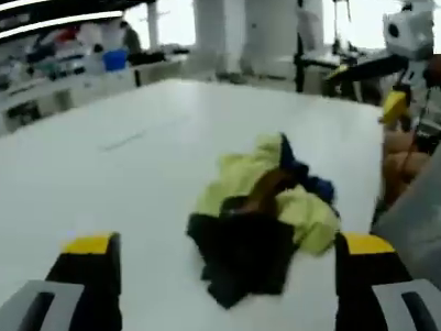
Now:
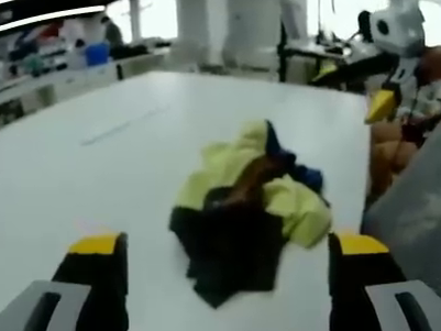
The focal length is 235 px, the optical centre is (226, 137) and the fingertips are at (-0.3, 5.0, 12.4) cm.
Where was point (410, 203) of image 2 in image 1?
[418, 215]
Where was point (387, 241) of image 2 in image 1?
[394, 243]
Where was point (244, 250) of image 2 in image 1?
[257, 256]
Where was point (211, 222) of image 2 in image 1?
[226, 229]
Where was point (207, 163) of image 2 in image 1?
[223, 173]
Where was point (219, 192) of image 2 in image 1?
[235, 201]
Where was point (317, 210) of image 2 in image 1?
[327, 220]
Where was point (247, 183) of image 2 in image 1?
[262, 193]
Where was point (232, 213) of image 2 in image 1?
[246, 221]
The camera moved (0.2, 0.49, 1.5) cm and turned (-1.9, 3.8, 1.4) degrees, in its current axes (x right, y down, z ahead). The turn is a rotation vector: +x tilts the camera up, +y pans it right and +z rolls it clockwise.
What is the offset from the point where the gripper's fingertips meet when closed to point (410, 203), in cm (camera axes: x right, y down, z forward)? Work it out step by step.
In image 1: (418, 215)
Lens distortion: too large to triangulate
Depth by eye ~ 19.5 cm
Right of the camera ~ 20.8 cm
Down from the camera ~ 7.5 cm
Offset = (right, down, depth) - fingertips = (20.8, 7.5, 19.5) - (-0.3, 5.0, 12.4) = (21.1, 2.5, 7.1) cm
If I closed now, would that point be between the fingertips? no
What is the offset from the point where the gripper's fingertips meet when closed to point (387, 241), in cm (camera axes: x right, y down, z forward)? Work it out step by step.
In image 1: (394, 243)
Lens distortion: too large to triangulate
Depth by eye ~ 20.8 cm
Right of the camera ~ 19.1 cm
Down from the camera ~ 12.2 cm
Offset = (right, down, depth) - fingertips = (19.1, 12.2, 20.8) - (-0.3, 5.0, 12.4) = (19.4, 7.2, 8.4) cm
If I closed now, would that point be between the fingertips? no
